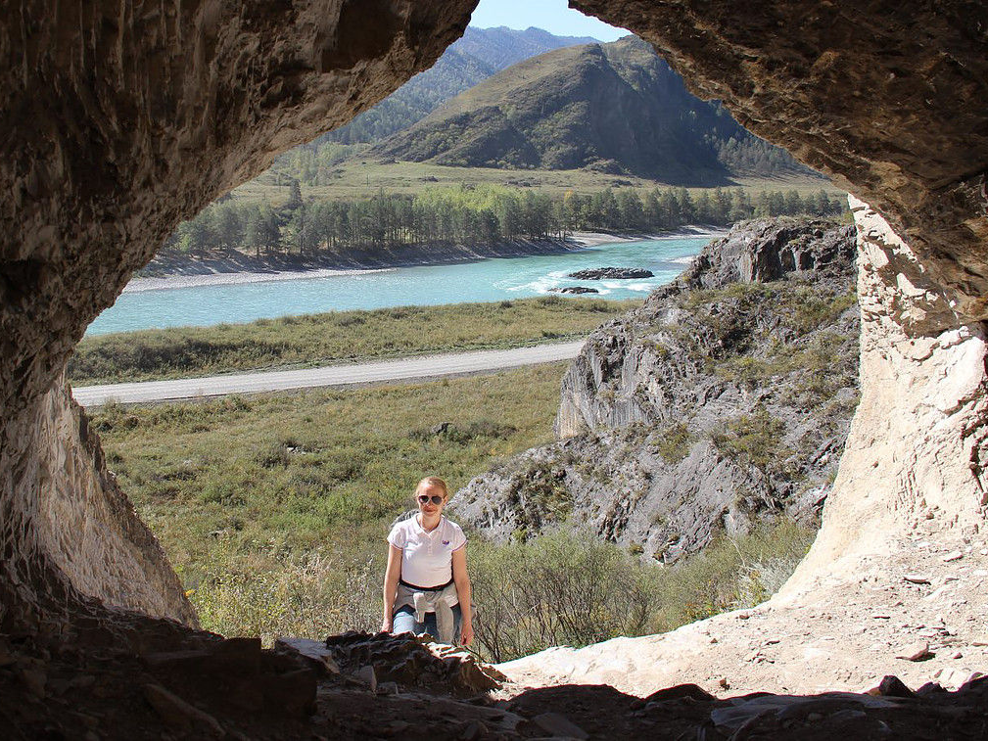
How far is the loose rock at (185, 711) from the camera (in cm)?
318.2
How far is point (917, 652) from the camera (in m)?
5.203
